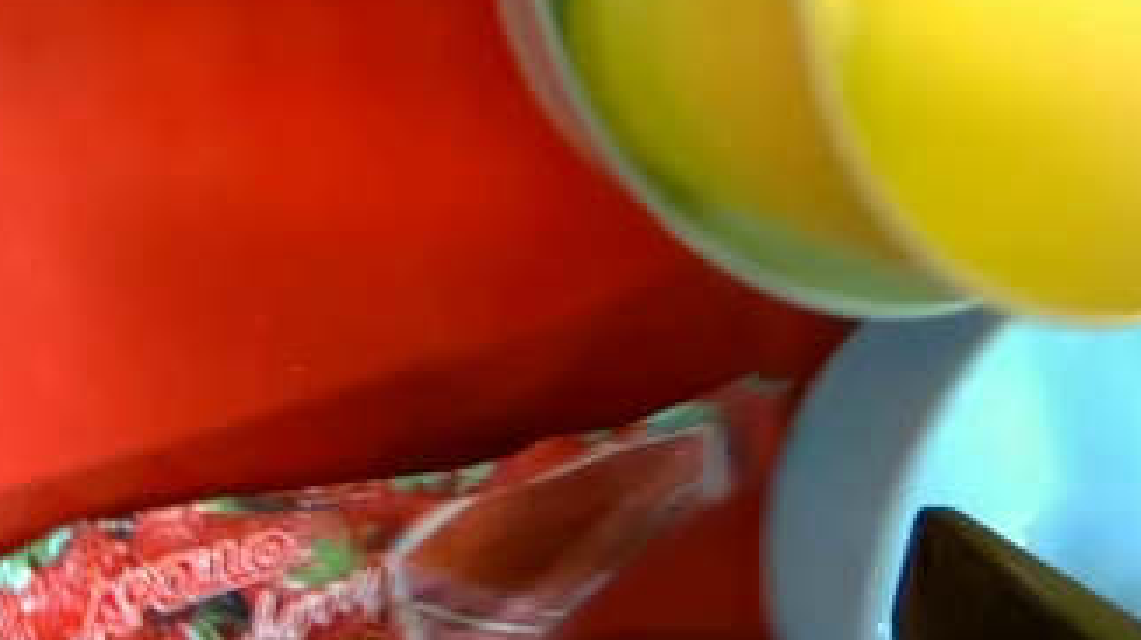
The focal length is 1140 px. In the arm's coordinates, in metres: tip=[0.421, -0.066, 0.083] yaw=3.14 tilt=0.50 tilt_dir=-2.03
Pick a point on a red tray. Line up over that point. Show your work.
Red tray: pixel (162, 232)
Where the gripper would land: (287, 362)
Offset right in the image ≈ -0.020 m
Offset up in the image ≈ 0.021 m
Image right, in the arm's axes = (cos(yaw), sin(yaw)) = (cos(3.14), sin(3.14)) = (-1.000, 0.002)
Image up, in the arm's axes = (-sin(yaw), cos(yaw)) = (-0.002, -1.000)
Move = offset right × image right + offset up × image up = -0.020 × (-1.000, 0.002) + 0.021 × (-0.002, -1.000) = (0.020, -0.021) m
New position = tip + move = (0.421, -0.066) + (0.020, -0.021) = (0.441, -0.087) m
Length of the move = √(0.020² + (-0.021)²) = 0.029 m
Lined up to begin with (within 0.02 m)? 0.029 ≥ 0.02, so no
